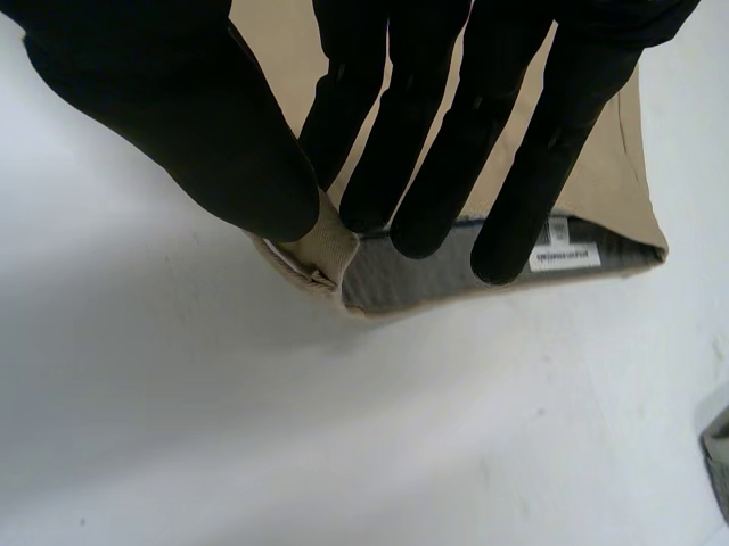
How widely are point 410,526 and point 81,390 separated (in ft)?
0.558

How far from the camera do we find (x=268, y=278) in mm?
225

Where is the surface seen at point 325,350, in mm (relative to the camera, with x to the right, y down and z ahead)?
(-18, 42, 230)

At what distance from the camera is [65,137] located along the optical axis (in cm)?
19.9

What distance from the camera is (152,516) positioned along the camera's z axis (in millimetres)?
185

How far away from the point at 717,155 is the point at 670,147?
0.079 meters

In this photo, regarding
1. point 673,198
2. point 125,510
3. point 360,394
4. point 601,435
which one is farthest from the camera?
point 673,198

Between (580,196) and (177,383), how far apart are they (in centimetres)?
30.1

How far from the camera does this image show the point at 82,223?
0.195 meters

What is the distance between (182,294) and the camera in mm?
207

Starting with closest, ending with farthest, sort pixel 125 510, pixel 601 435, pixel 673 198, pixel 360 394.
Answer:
pixel 125 510 < pixel 360 394 < pixel 601 435 < pixel 673 198

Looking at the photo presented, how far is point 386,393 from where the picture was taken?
0.239 meters

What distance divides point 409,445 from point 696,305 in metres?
0.296

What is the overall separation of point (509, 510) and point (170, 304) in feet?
0.721

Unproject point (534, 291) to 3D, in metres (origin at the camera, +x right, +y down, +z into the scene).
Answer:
(0.116, 0.015, 0.299)

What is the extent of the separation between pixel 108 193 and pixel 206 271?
2.17 inches

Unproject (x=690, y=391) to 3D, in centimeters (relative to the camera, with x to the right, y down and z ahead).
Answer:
(25.8, 9.6, 34.6)

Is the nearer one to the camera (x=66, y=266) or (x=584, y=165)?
(x=66, y=266)

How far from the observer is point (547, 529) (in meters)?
0.266

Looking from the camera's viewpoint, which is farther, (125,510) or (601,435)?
(601,435)

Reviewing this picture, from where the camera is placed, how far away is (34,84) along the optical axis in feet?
0.646

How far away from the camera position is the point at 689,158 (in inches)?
16.38
